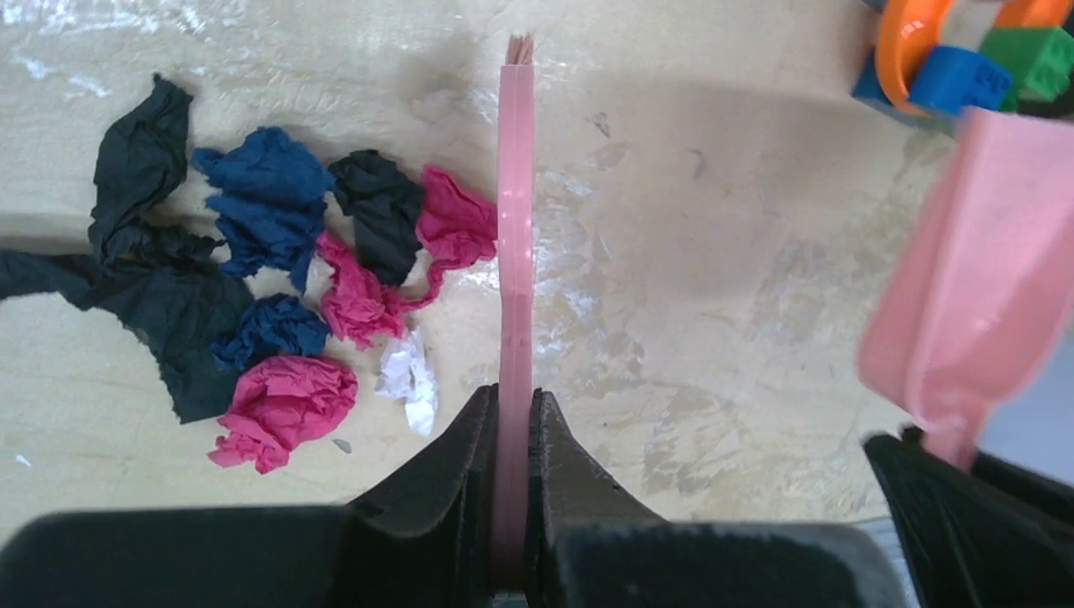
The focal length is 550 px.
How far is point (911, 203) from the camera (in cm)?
40.5
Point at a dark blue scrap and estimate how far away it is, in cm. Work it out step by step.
Pixel: (281, 326)
Endpoints: (214, 340), (320, 320)
Span in pixels = √((320 − 214)² + (340 − 320)²) = 108 px
Actual span ≈ 5.1 cm
Depth = focal length × actual span ÷ span in pixels = 550 × 5.1 ÷ 108 = 26.0 cm
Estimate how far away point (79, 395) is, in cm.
26.1
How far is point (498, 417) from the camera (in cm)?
12.0
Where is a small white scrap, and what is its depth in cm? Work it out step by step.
Pixel: (404, 380)
Endpoints: (380, 395), (433, 378)
Span in pixels = √((433 − 380)² + (395 − 378)²) = 56 px
Actual span ≈ 3.2 cm
Depth = focal length × actual span ÷ span in pixels = 550 × 3.2 ÷ 56 = 31.4 cm
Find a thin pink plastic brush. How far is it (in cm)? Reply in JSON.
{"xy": [512, 205], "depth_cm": 14.9}
